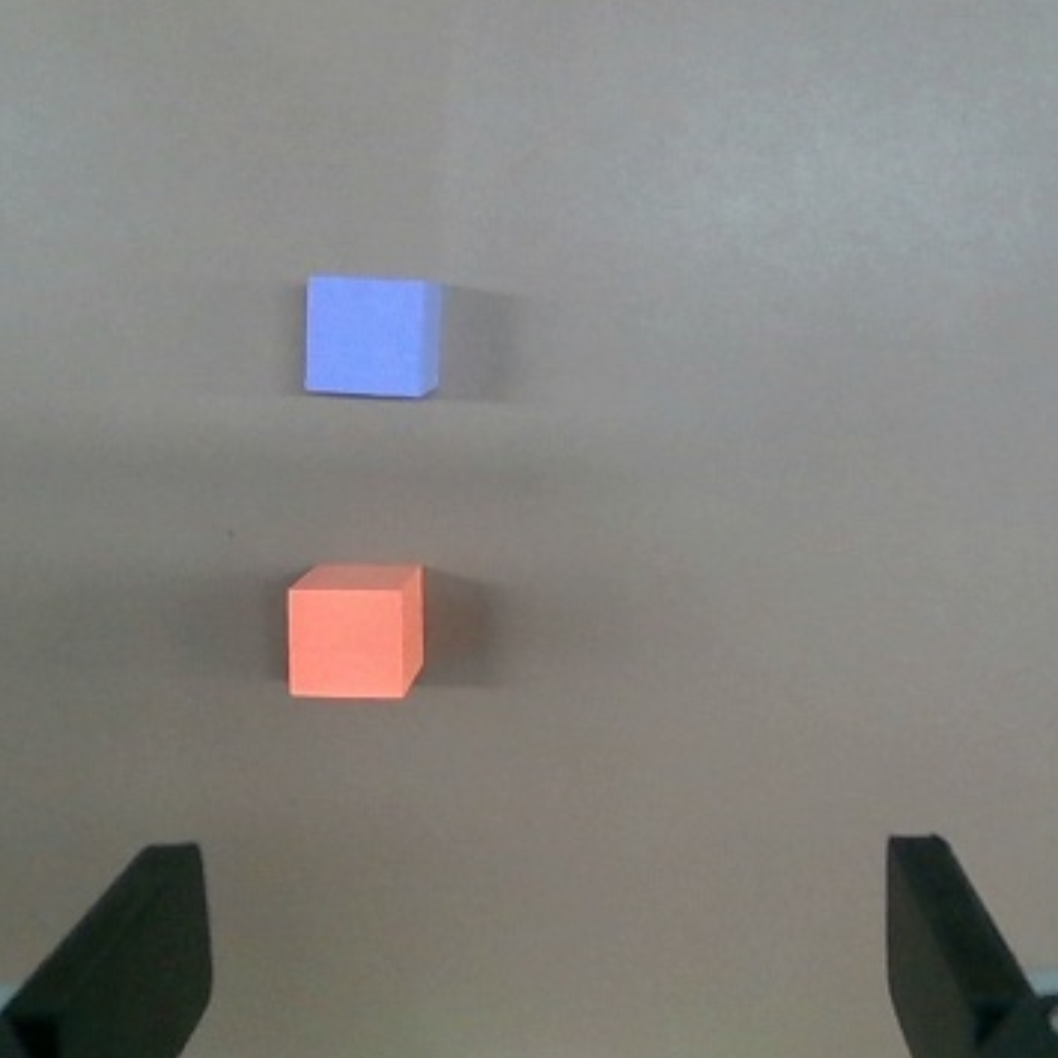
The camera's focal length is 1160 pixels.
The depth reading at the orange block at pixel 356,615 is 62.4 centimeters.
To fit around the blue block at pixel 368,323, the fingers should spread 6.8 centimeters.
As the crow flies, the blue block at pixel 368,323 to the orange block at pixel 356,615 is 15.8 centimeters.
